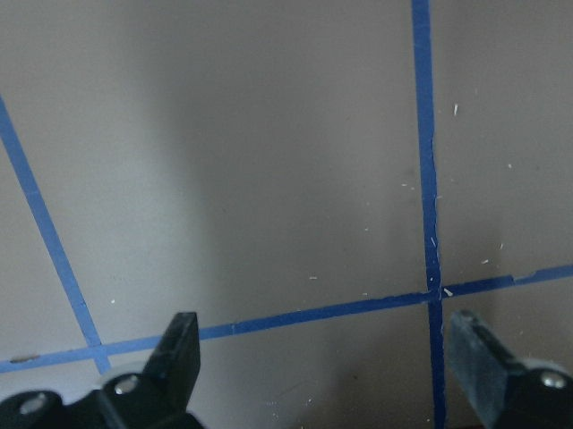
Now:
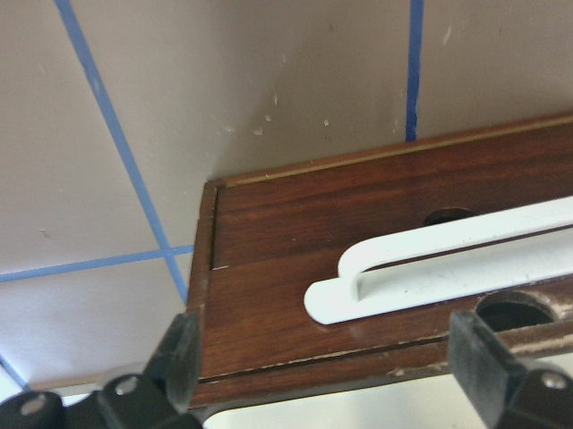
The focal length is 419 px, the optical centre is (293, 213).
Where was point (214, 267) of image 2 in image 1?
out of view
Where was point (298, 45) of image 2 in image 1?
[322, 386]
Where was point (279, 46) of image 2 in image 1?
[303, 388]
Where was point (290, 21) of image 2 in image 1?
[313, 370]
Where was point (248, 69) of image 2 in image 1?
[273, 406]
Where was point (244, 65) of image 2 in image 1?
[269, 404]
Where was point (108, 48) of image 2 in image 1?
hidden
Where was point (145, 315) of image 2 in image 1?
out of view
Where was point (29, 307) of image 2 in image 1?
out of view
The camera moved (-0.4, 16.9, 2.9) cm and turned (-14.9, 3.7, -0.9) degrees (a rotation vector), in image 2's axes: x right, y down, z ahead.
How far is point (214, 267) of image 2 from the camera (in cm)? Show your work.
In image 1: out of view, so can't triangulate
Depth by eye ≈ 27.4 cm
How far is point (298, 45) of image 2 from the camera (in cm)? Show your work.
In image 1: (322, 386)
Lens distortion: small
Corrected for the turn = (322, 386) rotated by (14.9, -3.7, 0.9) degrees = (292, 268)
Shift in y = 268 − 45 = 223 px
Pixels from centre = 268 − 213 = 55 px
Depth = (focal length × move down − pixels from centre × move ahead) / shift = (419 × 16.9 − 55 × 2.9) / 223 = (7081.1 − 159.5) / 223 = 6921.6 / 223 = 31.0 cm
